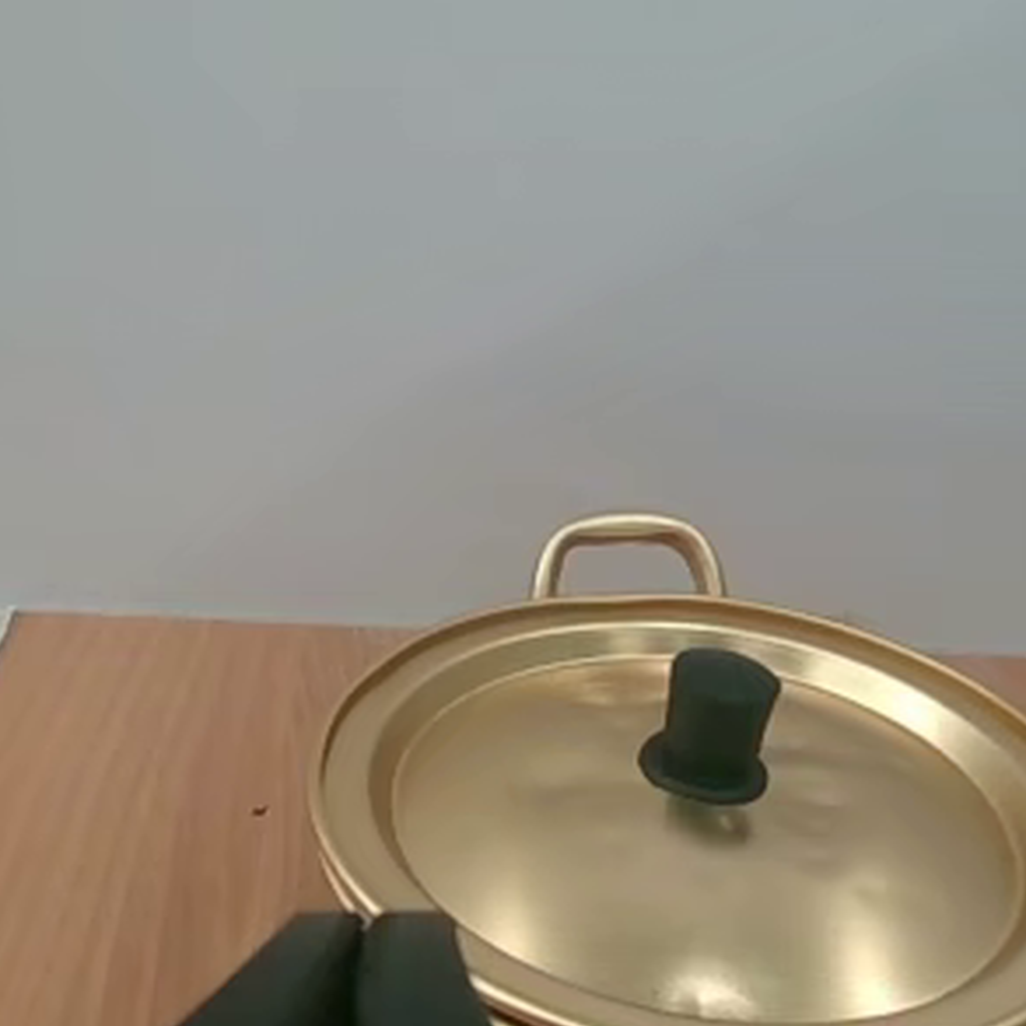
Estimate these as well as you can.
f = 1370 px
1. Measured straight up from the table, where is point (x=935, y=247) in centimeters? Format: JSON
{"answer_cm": 14.9}
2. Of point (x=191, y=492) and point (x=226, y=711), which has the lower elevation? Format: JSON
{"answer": "point (x=226, y=711)"}
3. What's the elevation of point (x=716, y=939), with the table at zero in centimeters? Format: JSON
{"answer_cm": 7.2}
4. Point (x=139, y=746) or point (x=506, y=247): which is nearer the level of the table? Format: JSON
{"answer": "point (x=139, y=746)"}
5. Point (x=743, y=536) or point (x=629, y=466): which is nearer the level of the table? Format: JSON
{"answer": "point (x=743, y=536)"}
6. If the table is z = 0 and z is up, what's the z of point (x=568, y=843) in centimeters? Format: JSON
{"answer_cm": 7.2}
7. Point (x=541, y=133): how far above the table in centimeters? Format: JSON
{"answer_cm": 17.5}
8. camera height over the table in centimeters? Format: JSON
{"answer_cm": 23.5}
